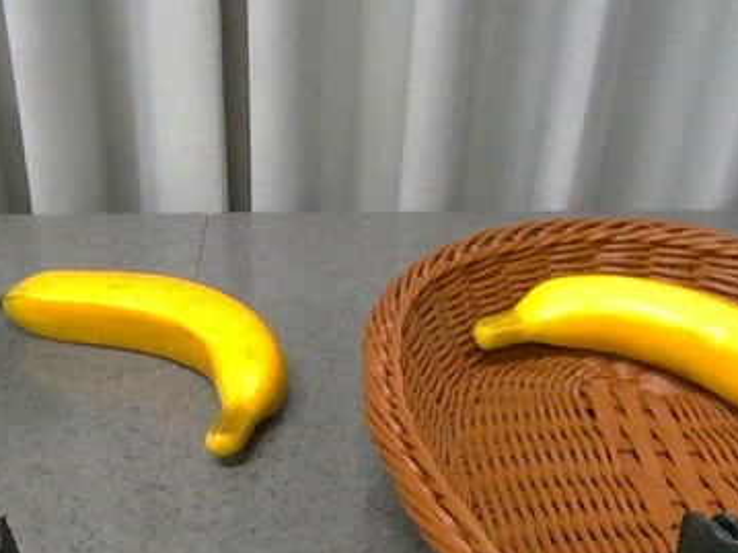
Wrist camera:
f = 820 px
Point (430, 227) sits 64.5 cm from the camera.
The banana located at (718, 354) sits 39.6 cm from the camera.
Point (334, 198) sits 68.1 cm from the camera.
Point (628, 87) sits 68.3 cm from the camera.
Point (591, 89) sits 65.7 cm from the camera.
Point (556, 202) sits 69.8 cm from the camera.
